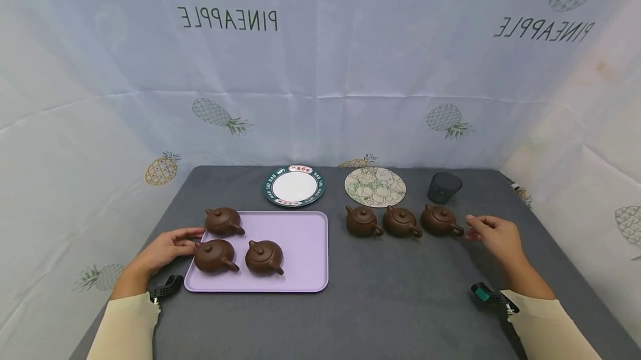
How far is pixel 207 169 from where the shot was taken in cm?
78.0

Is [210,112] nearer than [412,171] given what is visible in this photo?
Yes

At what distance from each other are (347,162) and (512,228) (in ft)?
1.481

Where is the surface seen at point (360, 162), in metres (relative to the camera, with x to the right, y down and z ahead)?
(0.128, -0.063, 0.750)

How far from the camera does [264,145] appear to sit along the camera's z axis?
69.4cm

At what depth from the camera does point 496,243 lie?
17.01 inches

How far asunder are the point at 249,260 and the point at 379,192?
40.4cm

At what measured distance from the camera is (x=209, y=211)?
571mm

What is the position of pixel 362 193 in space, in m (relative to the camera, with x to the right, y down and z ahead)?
(0.123, 0.045, 0.679)

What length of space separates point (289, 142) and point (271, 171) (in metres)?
0.134

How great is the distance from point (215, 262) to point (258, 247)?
0.093 meters

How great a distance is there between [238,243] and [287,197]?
0.620 ft

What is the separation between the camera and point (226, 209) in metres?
0.570

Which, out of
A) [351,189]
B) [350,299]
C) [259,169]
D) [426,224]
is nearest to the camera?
[350,299]

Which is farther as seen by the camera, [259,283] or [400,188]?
[400,188]

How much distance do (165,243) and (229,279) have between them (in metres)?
0.167

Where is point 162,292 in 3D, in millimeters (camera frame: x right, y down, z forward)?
(-308, 243, 447)

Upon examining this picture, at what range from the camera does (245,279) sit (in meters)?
0.492

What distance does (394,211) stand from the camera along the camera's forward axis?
57.0 cm

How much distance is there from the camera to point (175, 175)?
2.518 ft

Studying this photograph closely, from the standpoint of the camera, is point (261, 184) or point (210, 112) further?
point (261, 184)

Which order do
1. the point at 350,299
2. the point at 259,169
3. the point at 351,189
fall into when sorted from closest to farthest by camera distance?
the point at 350,299 < the point at 351,189 < the point at 259,169

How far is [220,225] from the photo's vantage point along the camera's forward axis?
0.548 m
